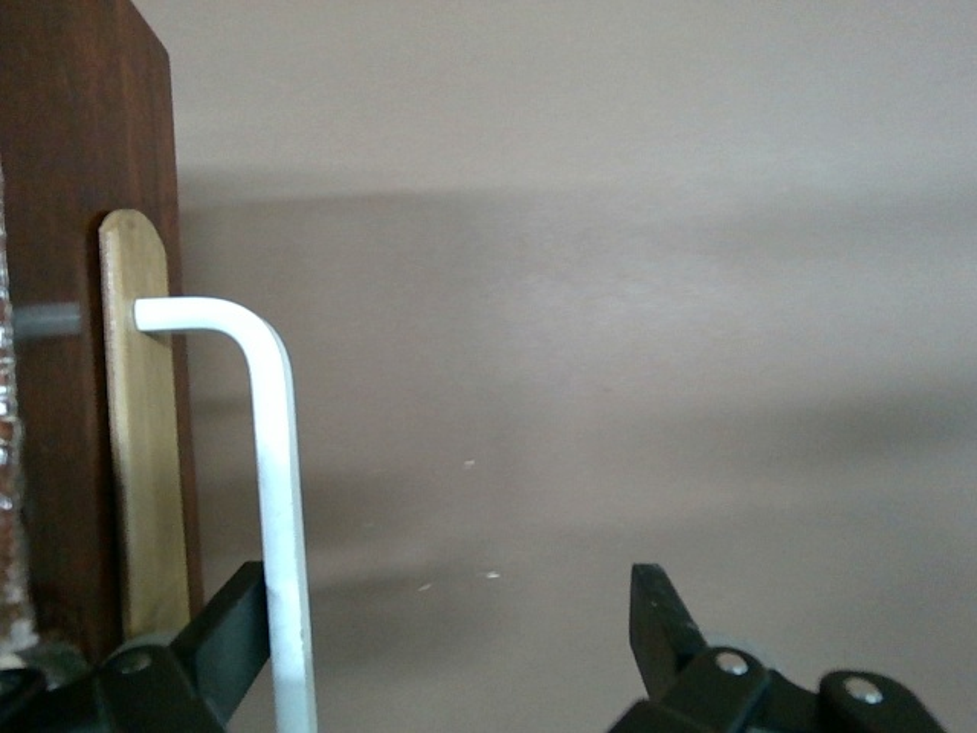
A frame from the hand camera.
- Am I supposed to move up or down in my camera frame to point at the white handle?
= up
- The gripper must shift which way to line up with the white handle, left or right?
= left
